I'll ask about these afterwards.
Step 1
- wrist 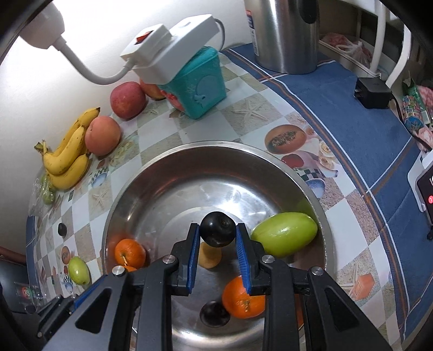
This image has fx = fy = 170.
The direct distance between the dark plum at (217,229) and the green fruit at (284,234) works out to 4.9 centimeters.
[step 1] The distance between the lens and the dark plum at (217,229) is 10.9 centimeters.
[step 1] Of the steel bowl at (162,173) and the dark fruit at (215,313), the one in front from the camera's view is the dark fruit.
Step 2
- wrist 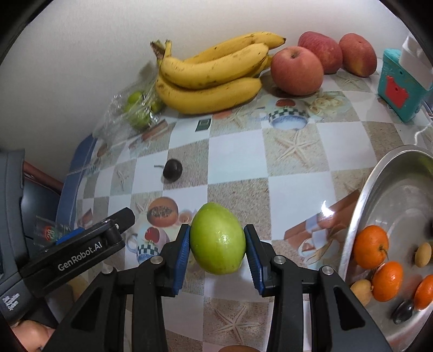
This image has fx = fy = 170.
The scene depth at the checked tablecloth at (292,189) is 14.4 centimeters.
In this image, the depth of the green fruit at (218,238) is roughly 9.5 centimeters.
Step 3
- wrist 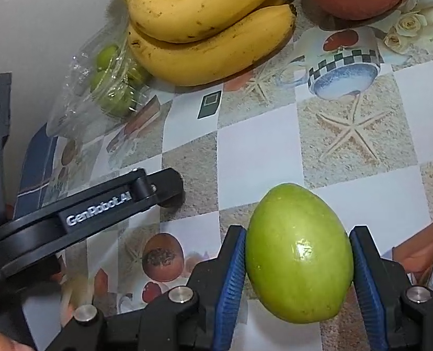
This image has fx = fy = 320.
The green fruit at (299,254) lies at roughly 9.4 centimeters from the camera.
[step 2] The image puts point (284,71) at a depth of 14.7 centimeters.
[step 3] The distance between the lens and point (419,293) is 6.6 centimeters.
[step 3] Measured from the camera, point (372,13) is 16.7 centimeters away.
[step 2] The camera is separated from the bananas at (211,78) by 17.9 centimeters.
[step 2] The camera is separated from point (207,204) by 11.6 centimeters.
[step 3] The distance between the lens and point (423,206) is 13.2 centimeters.
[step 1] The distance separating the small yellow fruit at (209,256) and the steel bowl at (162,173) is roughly 10.1 centimeters.
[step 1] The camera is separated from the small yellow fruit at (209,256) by 13.2 centimeters.
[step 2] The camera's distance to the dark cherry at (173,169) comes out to 18.8 centimeters.
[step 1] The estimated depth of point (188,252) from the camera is 8.5 centimeters.
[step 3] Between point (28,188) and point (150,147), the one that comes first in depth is point (150,147).
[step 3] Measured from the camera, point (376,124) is 15.9 centimeters away.
